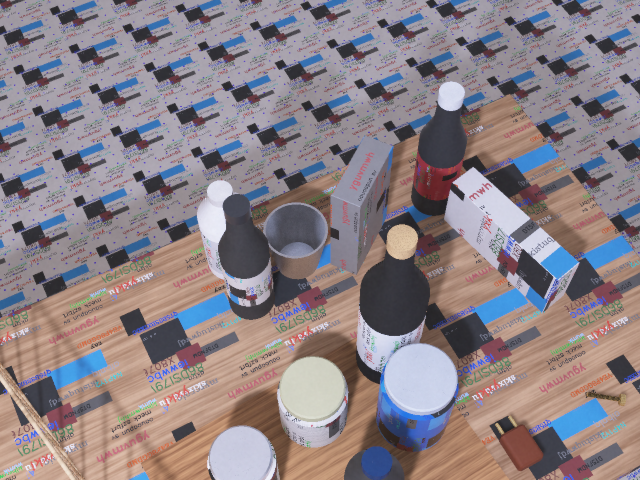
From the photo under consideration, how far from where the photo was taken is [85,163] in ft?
7.689

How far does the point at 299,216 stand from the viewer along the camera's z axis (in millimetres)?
1196

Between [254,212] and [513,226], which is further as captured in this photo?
[254,212]

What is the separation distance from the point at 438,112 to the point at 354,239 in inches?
7.31

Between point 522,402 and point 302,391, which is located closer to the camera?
point 302,391

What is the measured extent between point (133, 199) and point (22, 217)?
274mm

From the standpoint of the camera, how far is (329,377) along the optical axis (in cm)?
103.5

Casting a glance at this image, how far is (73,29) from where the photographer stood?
2569 mm

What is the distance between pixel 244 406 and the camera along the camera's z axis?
44.35 inches

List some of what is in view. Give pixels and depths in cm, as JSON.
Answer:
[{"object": "jar", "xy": [416, 397], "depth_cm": 98.4}, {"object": "bottle", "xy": [245, 261], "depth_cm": 105.8}]

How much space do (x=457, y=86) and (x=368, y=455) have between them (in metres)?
0.446

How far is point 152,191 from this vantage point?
2.300 meters

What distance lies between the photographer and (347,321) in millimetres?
1184

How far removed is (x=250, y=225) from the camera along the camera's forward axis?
102.4 centimetres

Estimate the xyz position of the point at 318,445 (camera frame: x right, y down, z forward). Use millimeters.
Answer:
(-2, 243, 1088)

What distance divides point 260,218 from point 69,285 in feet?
3.449

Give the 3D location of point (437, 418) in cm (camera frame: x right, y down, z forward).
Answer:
(12.8, 19.4, 99.8)

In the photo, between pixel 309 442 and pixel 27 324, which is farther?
pixel 27 324
